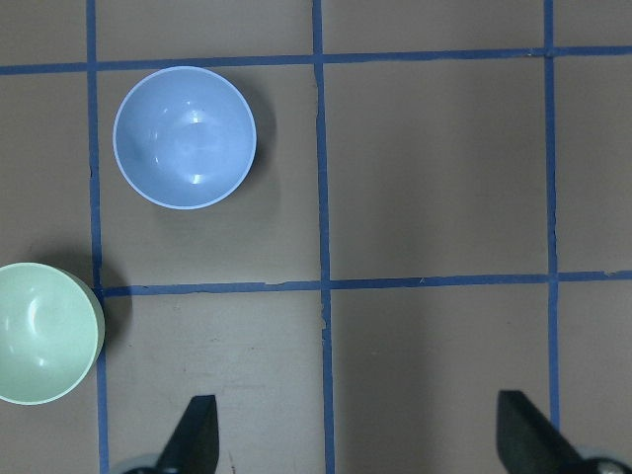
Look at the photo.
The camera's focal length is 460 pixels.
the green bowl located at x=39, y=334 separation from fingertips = 447 millimetres.
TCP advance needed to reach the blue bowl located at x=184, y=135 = 335 millimetres.
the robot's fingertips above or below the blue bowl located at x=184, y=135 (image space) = Below.
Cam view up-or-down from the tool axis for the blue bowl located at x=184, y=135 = Up.
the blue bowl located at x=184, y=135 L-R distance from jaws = Left by 156 millimetres.
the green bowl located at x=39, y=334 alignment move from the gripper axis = Left by 310 millimetres and down by 79 millimetres.
